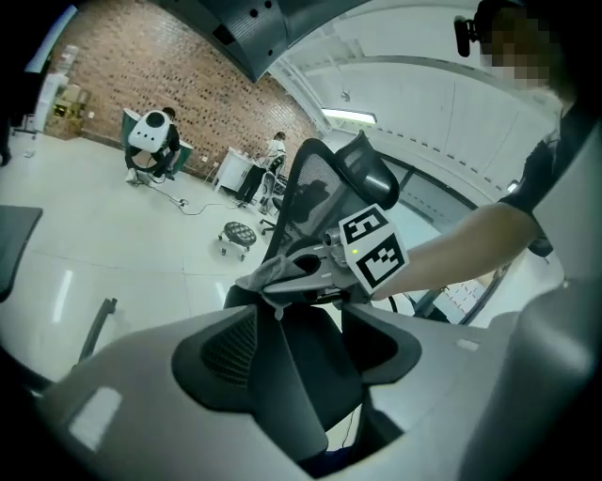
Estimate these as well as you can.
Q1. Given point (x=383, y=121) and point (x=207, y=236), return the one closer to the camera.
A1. Point (x=207, y=236)

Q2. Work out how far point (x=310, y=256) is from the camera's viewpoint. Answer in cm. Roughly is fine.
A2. About 22 centimeters

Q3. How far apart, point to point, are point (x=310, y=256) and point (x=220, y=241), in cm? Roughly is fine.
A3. About 144 centimeters

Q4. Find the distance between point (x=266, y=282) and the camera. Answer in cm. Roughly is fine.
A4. About 19 centimeters

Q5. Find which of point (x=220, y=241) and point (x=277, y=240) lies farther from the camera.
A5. Point (x=220, y=241)

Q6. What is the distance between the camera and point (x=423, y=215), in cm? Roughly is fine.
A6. About 216 centimeters

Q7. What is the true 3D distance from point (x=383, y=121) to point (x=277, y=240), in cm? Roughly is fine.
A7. About 329 centimeters

